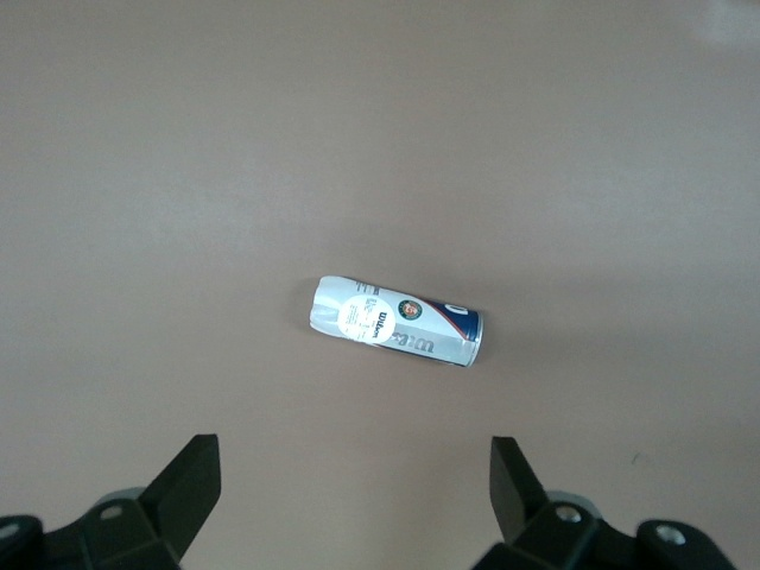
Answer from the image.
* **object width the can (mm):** 70
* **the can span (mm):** 213
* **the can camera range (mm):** 563
